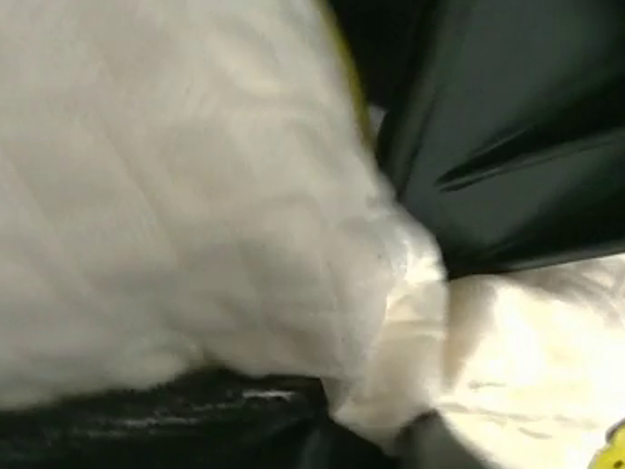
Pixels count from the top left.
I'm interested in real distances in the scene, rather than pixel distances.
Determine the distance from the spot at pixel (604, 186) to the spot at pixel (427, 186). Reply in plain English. Going straight from the spot at pixel (604, 186) to the spot at pixel (427, 186) covers 0.034 metres.
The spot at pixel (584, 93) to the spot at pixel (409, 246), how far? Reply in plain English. Going straight from the spot at pixel (584, 93) to the spot at pixel (409, 246) covers 0.041 metres.
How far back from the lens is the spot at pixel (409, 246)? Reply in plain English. The distance between the camera and the spot at pixel (409, 246) comes out to 0.120 metres.
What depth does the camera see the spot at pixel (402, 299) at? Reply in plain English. The camera is separated from the spot at pixel (402, 299) by 0.118 metres.
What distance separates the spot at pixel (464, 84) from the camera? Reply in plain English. The distance between the lens and the spot at pixel (464, 84) is 0.121 metres.
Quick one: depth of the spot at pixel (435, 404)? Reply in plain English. Judging by eye, the spot at pixel (435, 404) is 0.120 metres from the camera.
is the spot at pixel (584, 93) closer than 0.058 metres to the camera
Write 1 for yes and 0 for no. 0
